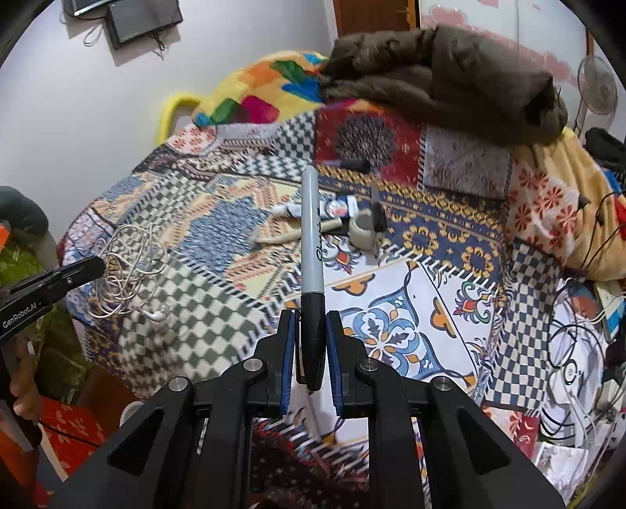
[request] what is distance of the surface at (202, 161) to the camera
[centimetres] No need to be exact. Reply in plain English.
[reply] The distance from the camera to the surface at (202, 161) is 43 centimetres.
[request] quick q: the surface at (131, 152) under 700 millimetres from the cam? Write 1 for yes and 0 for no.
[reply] 0
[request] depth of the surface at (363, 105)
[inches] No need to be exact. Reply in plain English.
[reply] Relative to the camera, the surface at (363, 105) sits at a depth of 13 inches.
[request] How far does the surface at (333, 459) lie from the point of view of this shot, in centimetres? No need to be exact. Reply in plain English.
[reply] The camera sees the surface at (333, 459) at a depth of 13 centimetres.
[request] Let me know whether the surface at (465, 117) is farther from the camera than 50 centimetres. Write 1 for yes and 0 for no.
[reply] 0
